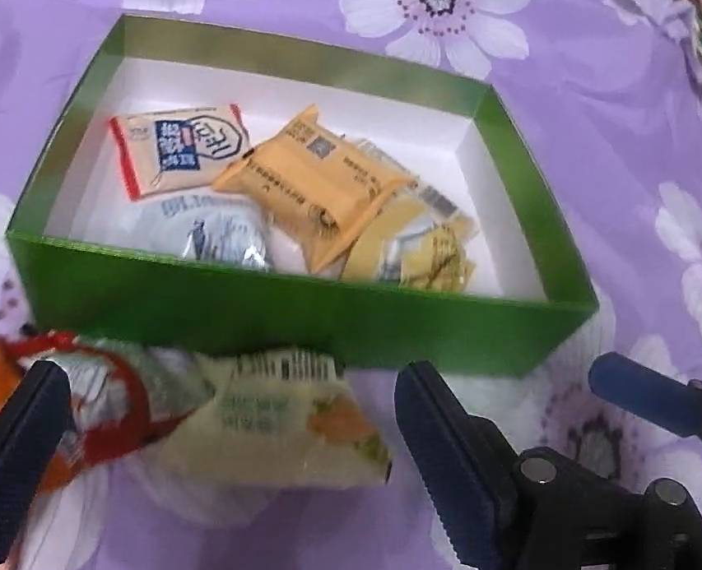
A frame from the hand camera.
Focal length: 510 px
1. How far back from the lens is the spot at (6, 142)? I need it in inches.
The camera is 11 in from the spot at (6, 142).
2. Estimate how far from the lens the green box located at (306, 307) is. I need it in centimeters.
It's 20 cm away.
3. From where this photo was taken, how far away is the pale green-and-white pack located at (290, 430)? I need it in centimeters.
20 cm.
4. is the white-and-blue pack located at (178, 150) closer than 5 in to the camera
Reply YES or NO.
NO.
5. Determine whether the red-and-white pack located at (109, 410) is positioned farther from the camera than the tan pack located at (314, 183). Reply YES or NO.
NO.
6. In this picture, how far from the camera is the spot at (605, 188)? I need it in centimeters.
The spot at (605, 188) sits about 44 cm away.
